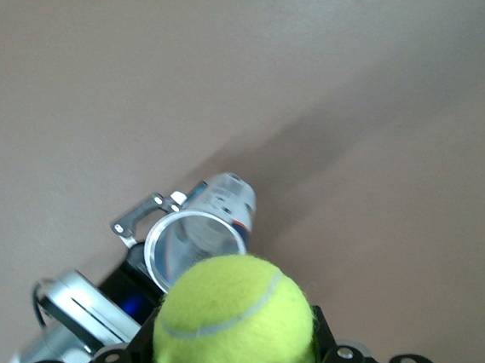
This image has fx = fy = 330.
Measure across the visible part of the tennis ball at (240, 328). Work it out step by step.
Physical size ≈ 5.8 cm
Edges: (153, 328), (312, 328)
Size in pixels = 312 − 153 = 159 px
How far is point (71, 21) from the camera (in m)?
0.396
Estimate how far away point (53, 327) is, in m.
0.251
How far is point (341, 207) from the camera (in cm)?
46.6
